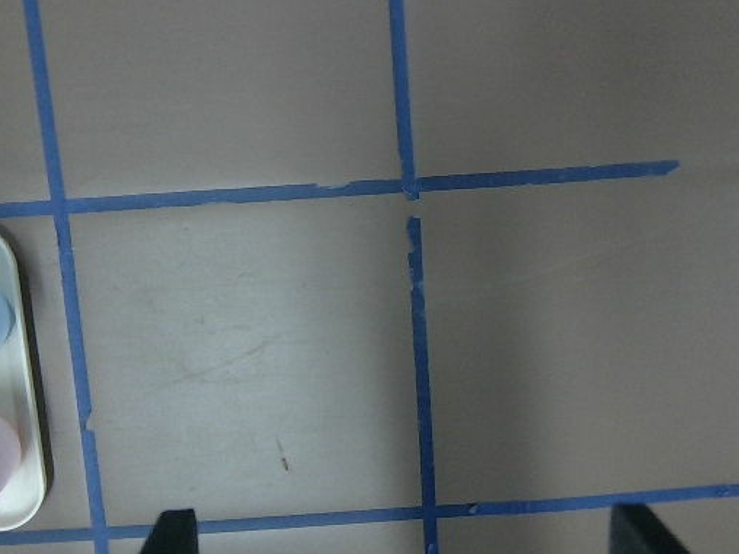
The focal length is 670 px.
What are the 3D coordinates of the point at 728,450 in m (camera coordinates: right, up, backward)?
(0.266, -0.129, -0.507)

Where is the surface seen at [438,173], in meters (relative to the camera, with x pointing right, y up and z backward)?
(0.048, 0.071, -0.465)

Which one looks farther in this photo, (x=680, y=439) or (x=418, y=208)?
(x=680, y=439)

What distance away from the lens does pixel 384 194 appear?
0.466m

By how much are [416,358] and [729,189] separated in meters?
0.248

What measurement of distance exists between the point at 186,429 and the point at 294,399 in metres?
0.082

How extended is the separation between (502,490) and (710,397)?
0.167 metres

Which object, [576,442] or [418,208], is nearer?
[418,208]

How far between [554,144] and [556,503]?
26.4 centimetres

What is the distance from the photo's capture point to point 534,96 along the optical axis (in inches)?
18.13

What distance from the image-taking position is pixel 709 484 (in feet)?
1.677

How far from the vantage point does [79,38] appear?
1.445ft

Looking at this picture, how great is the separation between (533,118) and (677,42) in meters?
0.108

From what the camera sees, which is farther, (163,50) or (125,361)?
(125,361)

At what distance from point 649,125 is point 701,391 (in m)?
0.197

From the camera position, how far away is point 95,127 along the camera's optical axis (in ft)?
1.476

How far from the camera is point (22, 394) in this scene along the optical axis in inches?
18.48

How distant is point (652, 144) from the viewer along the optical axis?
0.469 metres

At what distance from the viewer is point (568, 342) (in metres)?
0.488

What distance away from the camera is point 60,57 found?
1.449 feet

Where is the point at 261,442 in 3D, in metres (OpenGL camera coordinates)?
(-0.079, -0.121, -0.490)
